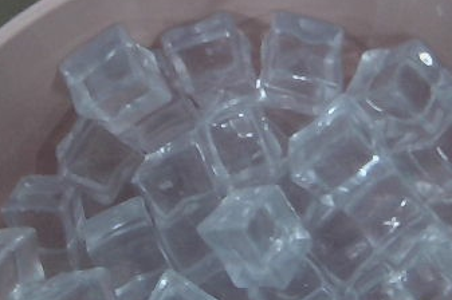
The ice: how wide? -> 2.6 centimeters
